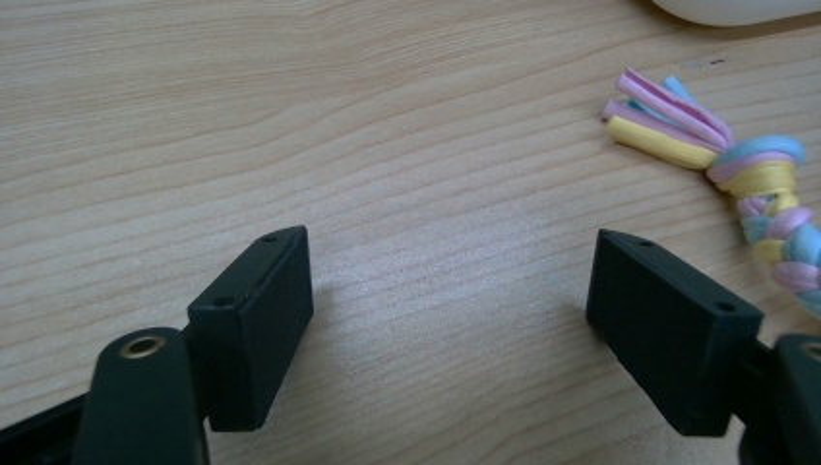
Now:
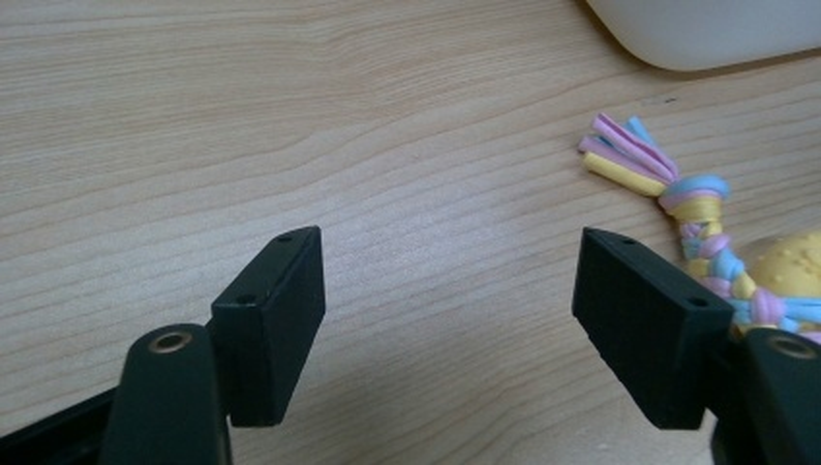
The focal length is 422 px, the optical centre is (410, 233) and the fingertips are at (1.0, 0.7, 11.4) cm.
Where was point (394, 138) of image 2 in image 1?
[380, 110]
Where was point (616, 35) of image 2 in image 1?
out of view
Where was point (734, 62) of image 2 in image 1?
[797, 14]
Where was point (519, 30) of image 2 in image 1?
out of view
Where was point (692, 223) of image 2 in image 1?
[754, 197]
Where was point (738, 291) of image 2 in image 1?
out of view
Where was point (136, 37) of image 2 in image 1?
[110, 17]
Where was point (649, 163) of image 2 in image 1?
[693, 126]
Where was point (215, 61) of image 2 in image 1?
[189, 37]
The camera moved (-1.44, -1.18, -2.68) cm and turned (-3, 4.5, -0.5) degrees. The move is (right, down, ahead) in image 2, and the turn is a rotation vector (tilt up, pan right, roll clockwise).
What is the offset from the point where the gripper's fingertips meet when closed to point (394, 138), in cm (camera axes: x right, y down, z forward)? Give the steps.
Same point in image 1: (380, 110)
Lens distortion: small
Corrected for the turn = (380, 110) rotated by (3, -4.5, 0.5) degrees = (347, 84)
Shift in y = 84 - 138 = -54 px
Pixels from centre = 84 - 233 = -149 px
Depth = (focal length · move down - pixels from centre · move ahead) / shift = (422 · (-1.18) - (-149) · (-2.68)) / (-54) = (-497.96 - 399.32) / (-54) = -897.28 / (-54) = 16.6 cm
Right of the camera = (x - centre x) · depth / focal length = (394 - 410) · 16.6 / 422 = -0.6 cm
Down from the camera = (y - centre y) · depth / focal length = (138 - 233) · 16.6 / 422 = -3.7 cm
From the fingertips = (right, down, depth) - fingertips = (-0.6, -3.7, 16.6) - (1.0, 0.7, 11.4) = (-1.6, -4.4, 5.2) cm
Between the fingers? no
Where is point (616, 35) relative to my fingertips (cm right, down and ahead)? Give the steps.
Same point in image 1: out of view, so can't triangulate
Depth by eye ≈ 19.0 cm
Right of the camera ≈ 9.4 cm
Down from the camera ≈ -9.0 cm
From the fingertips = (right, down, depth) - fingertips = (9.4, -9.0, 19.0) - (1.0, 0.7, 11.4) = (8.4, -9.7, 7.6) cm
Between the fingers? no
